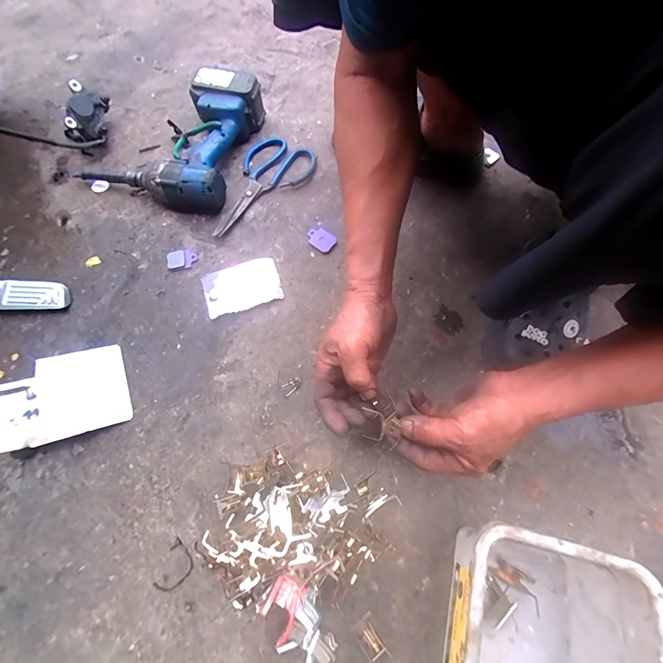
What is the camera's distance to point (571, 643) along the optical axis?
325 mm

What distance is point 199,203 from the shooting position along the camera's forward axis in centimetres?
53.7

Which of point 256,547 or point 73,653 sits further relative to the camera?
point 73,653

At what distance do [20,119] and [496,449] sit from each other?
952mm

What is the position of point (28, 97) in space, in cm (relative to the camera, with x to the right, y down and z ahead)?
(-57.3, -44.4, 64.1)

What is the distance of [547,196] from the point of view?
0.54m

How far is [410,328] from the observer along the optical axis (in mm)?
462

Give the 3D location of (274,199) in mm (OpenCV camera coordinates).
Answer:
(-92, -212, 545)

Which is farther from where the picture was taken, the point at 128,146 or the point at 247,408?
the point at 128,146

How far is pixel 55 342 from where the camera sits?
18.13 inches

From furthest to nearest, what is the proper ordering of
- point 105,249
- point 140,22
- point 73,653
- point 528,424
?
point 140,22 → point 105,249 → point 73,653 → point 528,424

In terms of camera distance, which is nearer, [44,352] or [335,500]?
[335,500]

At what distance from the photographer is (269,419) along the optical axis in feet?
1.37

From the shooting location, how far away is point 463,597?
1.007ft

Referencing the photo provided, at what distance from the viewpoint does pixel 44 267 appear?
0.51 metres

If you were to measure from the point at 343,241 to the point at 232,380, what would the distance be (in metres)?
0.26

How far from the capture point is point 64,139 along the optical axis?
0.63m

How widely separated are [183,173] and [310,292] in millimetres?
258

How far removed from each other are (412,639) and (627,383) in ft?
1.03

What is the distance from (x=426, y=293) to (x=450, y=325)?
0.191 ft

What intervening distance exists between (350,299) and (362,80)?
189 millimetres

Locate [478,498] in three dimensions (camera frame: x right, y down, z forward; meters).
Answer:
(0.168, 0.191, 0.386)

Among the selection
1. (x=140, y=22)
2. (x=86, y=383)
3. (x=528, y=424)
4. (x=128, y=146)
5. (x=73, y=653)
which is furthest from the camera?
(x=140, y=22)
